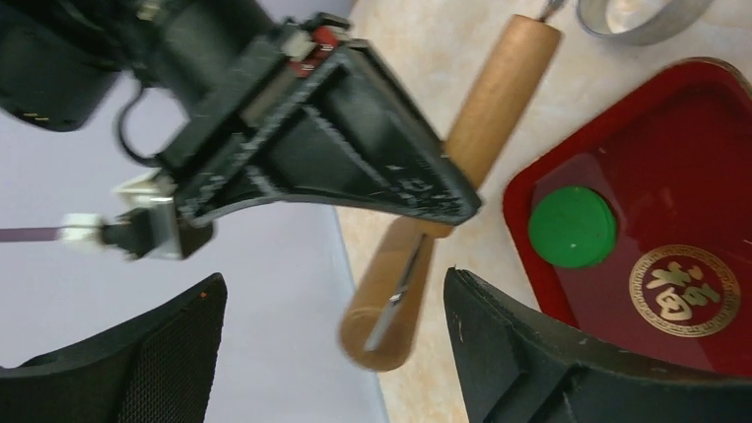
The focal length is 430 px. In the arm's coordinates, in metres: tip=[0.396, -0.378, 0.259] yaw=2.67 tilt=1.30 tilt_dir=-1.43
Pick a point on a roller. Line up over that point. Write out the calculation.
Roller: at (468, 158)
Going straight down, the gripper lands at: (692, 266)
Error right in the picture ~ 0.012 m, after correcting for the viewing angle (in raw pixels, the point is left of the landing spot)
Error up in the picture ~ 0.045 m
Picture right, in the arm's axes = (cos(yaw), sin(yaw)) = (cos(2.67), sin(2.67)) = (-0.891, 0.454)
Picture up, in the arm's axes = (-sin(yaw), cos(yaw)) = (-0.454, -0.891)
Move = error right * picture right + error up * picture up = 0.012 * (-0.891, 0.454) + 0.045 * (-0.454, -0.891) = (-0.031, -0.035) m
New position = tip + move = (0.396, -0.378) + (-0.031, -0.035) = (0.365, -0.413) m
Distance to move = sqrt((-0.031)**2 + (-0.035)**2) = 0.047 m
Lined up to begin with (within 0.02 m)? 0.047 >= 0.02, so no
